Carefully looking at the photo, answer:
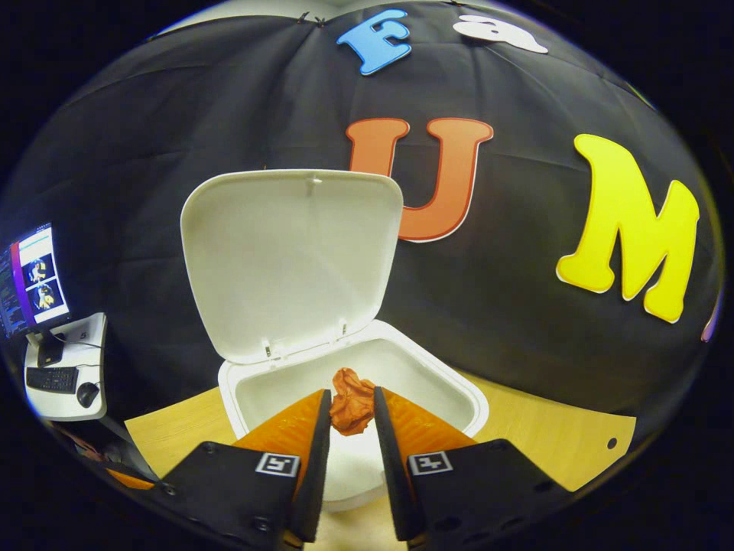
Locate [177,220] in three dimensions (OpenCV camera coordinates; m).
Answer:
(-0.487, -0.170, 0.479)

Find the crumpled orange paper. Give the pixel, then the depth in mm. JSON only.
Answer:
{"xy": [352, 399], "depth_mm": 124}

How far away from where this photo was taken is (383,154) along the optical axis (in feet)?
1.557

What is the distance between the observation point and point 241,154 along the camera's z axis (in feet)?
1.710

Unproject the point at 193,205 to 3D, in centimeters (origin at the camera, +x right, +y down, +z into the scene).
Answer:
(-12.3, -5.9, 13.6)

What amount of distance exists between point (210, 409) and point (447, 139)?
31.12 inches

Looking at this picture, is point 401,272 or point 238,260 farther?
point 401,272

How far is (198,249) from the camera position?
153mm

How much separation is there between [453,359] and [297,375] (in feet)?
1.332

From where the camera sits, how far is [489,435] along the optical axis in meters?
0.354

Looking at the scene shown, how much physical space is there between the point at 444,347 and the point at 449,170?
1.401 ft

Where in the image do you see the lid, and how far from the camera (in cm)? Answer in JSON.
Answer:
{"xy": [287, 256], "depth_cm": 20.4}

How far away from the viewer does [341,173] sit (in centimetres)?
19.6

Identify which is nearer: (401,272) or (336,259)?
(336,259)

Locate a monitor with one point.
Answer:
[27, 279]

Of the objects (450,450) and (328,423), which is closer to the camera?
(450,450)

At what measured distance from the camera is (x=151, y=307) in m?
0.541

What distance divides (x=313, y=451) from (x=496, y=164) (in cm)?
48.6

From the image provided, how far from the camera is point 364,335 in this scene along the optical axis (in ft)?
0.946

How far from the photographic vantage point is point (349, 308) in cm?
27.6
